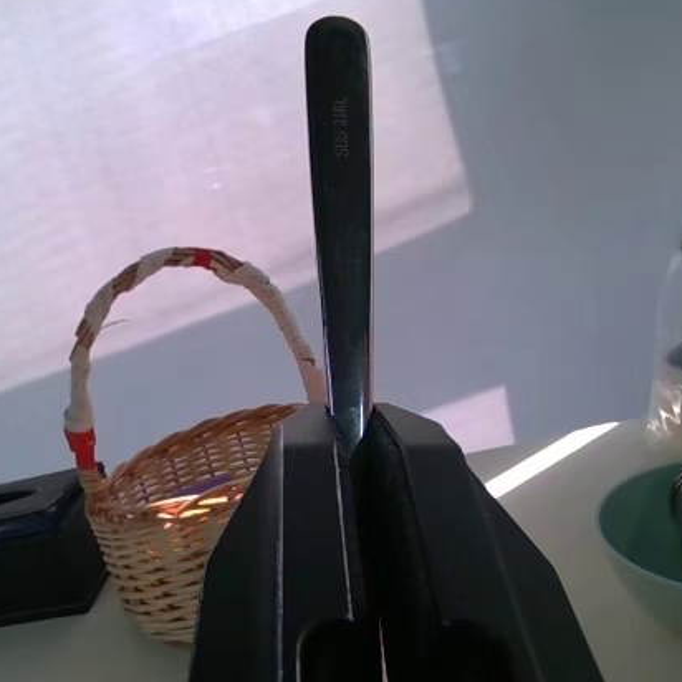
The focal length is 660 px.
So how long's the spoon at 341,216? approximately 57 mm
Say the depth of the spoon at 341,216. approximately 88 mm
